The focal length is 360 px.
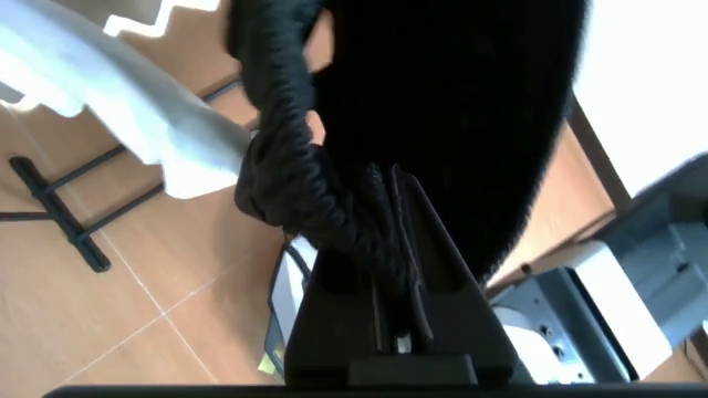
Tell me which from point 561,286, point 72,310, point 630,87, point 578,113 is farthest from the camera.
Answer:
point 578,113

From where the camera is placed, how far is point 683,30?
3.361 ft

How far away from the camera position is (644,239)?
401 mm

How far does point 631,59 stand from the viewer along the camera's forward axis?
1.172 m

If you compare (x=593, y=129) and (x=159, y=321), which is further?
(x=593, y=129)

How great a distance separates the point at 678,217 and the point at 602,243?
9.9 centimetres

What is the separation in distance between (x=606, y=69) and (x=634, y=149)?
326 millimetres

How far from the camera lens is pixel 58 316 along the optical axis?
104.0 centimetres

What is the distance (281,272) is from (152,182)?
0.524 m

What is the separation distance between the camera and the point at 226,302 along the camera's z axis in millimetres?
1146

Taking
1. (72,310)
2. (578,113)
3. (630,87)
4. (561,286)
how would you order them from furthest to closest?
1. (578,113)
2. (630,87)
3. (72,310)
4. (561,286)

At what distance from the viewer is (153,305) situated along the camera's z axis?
3.599ft

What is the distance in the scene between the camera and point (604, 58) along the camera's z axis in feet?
4.057

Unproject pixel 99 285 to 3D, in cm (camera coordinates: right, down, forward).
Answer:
(-75.1, 26.8, 106.6)

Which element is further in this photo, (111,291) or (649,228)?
(111,291)

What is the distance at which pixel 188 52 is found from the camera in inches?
45.39

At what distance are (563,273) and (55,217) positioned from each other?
4.068 feet

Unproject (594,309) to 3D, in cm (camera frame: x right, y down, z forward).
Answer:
(25.9, 12.0, 38.1)

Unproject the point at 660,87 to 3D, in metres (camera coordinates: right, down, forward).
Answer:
(0.986, -0.344, 1.148)

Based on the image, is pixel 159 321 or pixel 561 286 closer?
pixel 561 286

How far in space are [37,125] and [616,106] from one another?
189.4cm

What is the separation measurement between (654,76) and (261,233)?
4.445 ft

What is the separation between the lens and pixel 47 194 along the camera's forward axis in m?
1.028
